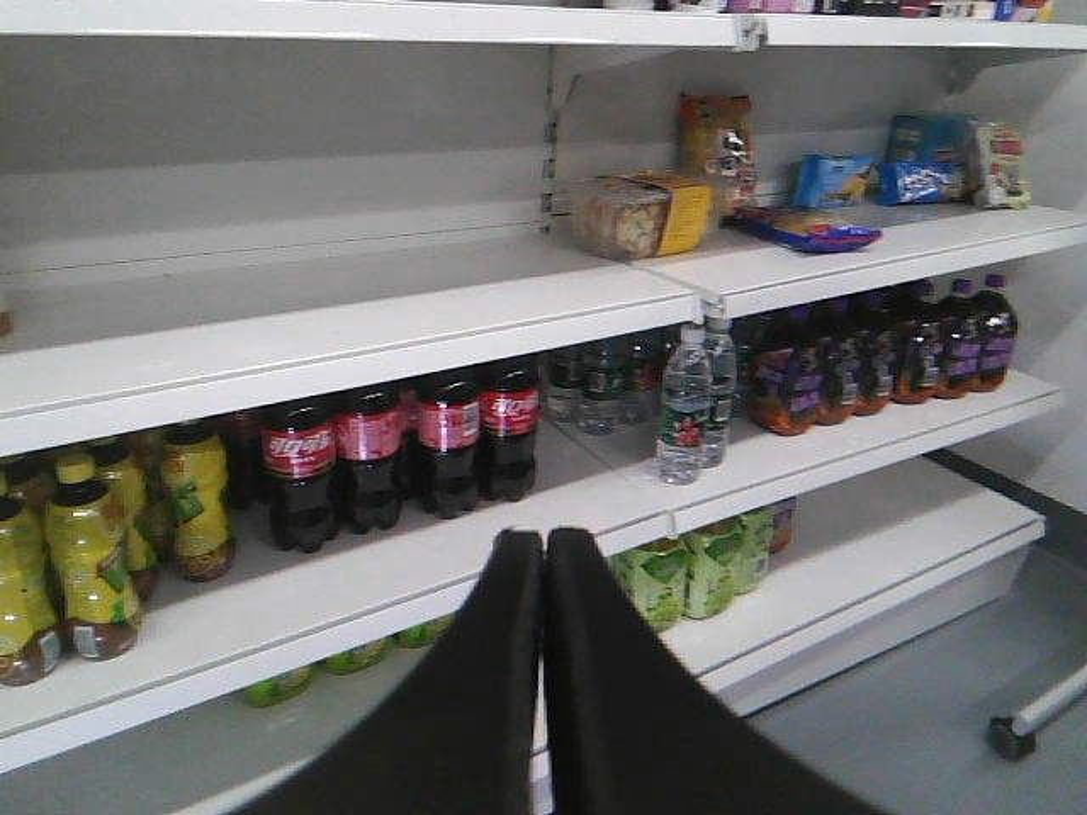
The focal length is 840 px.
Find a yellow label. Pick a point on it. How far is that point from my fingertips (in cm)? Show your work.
Where the fingertips would meet: at (540, 591), depth ≈ 12.0 cm
Yellow label: at (692, 196), depth ≈ 109.2 cm
Ahead = object depth - fingertip depth = 109.2 - 12.0 = 97.2 cm
Right of the fingertips ≈ 19.7 cm
Down from the fingertips ≈ -27.1 cm
Straight-line distance = √(ahead² + right² + down²) = √(97.2² + 19.7² + (-27.1)²) = 102.8 cm
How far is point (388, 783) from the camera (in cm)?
6.1
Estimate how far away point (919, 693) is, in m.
1.413
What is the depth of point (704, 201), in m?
1.110
